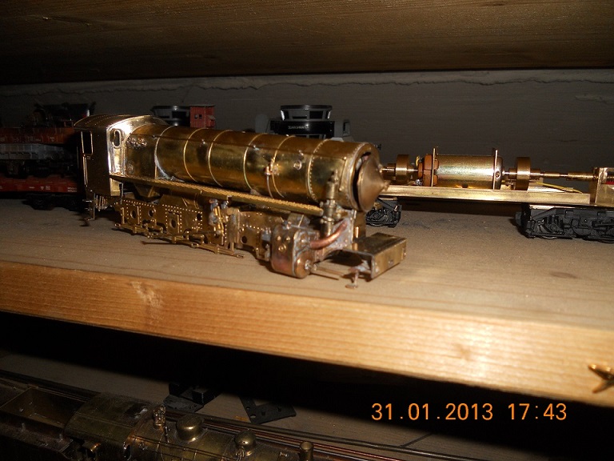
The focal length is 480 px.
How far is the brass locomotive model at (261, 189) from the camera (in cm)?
19.1
